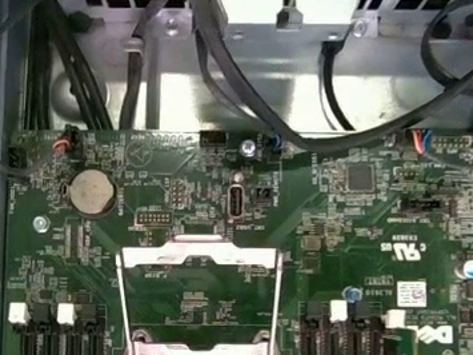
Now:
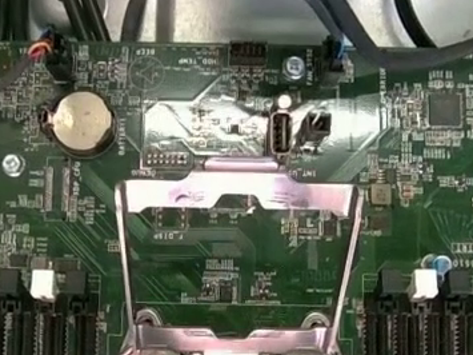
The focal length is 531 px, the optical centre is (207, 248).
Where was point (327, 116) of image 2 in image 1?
[269, 188]
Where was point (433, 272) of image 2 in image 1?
[344, 302]
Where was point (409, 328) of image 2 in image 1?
[332, 342]
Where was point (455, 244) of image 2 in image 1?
[367, 279]
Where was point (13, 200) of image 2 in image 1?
[42, 250]
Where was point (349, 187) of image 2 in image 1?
[275, 250]
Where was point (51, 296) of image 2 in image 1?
[71, 322]
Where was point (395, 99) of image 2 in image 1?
[323, 170]
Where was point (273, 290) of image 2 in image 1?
[233, 314]
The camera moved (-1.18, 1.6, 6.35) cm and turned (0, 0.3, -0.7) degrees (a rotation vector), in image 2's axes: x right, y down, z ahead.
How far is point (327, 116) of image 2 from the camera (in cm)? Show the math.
In image 1: (269, 188)
Lens distortion: small
Corrected for the turn = (269, 188) rotated by (0, -0.3, 0.7) degrees = (267, 189)
Disparity in y = 189 - 116 = 73 px
Pixels from centre = 189 - 248 = -59 px
Depth = (focal length · move down - pixels from centre · move ahead) / disparity = (531 · 1.6 - (-59) · 6.35) / 73 = (849.6 - (-374.65)) / 73 = 1224.25 / 73 = 16.8 cm
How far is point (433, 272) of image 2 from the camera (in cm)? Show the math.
In image 1: (344, 302)
Lens distortion: small
Corrected for the turn = (344, 302) rotated by (0, -0.3, 0.7) degrees = (340, 304)
Disparity in x = 340 - 433 = -93 px
Pixels from centre = 340 - 207 = 133 px
Depth = (focal length · move right - pixels from centre · move ahead) / disparity = (531 · (-1.18) - 133 · 6.35) / (-93) = (-626.58 - 844.55) / (-93) = -1471.13 / (-93) = 15.8 cm
